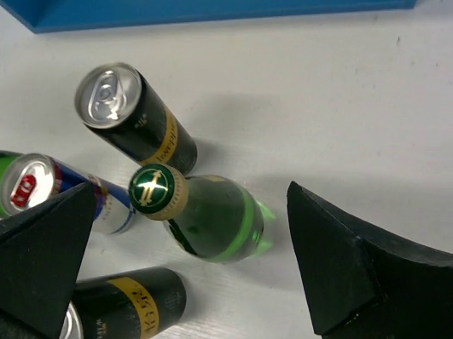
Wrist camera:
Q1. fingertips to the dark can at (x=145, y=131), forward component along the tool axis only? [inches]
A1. 3.6

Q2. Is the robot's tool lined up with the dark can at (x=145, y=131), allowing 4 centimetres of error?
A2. no

